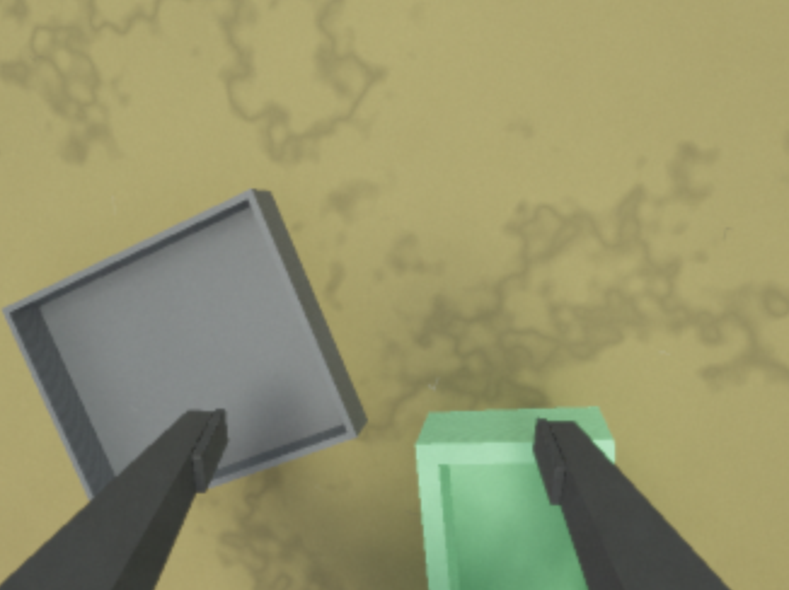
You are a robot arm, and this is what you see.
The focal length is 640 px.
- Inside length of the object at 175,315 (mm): 89mm
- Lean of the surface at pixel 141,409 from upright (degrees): 90 deg
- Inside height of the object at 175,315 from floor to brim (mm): 13mm
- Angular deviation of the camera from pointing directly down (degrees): 12 deg
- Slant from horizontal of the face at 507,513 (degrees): 0 deg
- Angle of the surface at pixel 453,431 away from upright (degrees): 1 deg
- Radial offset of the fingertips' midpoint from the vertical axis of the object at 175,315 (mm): 73mm
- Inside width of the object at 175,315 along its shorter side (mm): 72mm
